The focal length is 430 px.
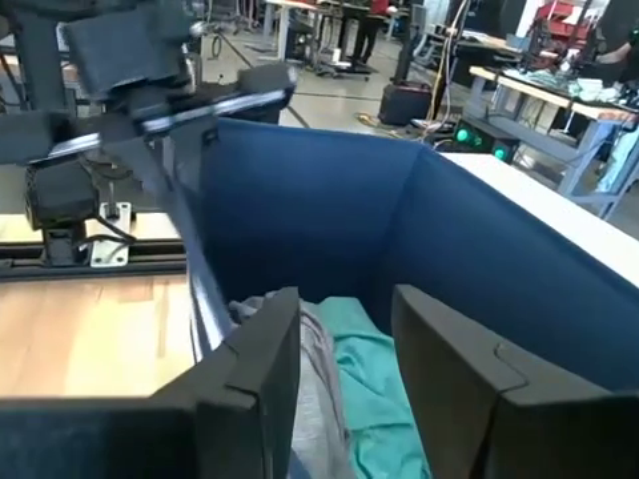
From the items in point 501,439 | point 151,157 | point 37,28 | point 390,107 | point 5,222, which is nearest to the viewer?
point 501,439

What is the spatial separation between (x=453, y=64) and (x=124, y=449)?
4185mm

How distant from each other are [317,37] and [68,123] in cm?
558.1

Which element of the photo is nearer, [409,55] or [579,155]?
[579,155]

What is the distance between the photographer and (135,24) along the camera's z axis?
0.708ft

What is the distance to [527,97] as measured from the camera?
10.235 feet

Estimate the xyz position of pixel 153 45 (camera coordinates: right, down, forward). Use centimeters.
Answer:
(-8.7, -10.2, 22.2)

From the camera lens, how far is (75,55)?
0.710 ft

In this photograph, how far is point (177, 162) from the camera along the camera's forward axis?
27.4cm

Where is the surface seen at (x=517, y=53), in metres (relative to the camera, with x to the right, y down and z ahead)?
(1.571, -1.479, 3.467)

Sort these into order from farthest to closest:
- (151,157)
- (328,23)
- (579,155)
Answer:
(328,23)
(579,155)
(151,157)

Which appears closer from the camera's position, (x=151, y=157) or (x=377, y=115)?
(x=151, y=157)

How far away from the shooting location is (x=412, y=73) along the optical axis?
4429 millimetres

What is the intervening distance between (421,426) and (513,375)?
0.105 ft

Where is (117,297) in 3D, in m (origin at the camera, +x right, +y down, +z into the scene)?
(-0.287, 0.082, 0.600)

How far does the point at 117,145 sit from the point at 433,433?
0.242 metres

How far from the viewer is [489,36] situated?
371.5 cm

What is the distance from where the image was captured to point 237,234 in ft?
1.326

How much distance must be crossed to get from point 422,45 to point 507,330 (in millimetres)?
4587

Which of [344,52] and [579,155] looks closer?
[579,155]

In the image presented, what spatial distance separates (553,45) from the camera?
336.3 centimetres

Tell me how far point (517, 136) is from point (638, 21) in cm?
106.1

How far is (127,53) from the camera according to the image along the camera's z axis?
0.722 ft
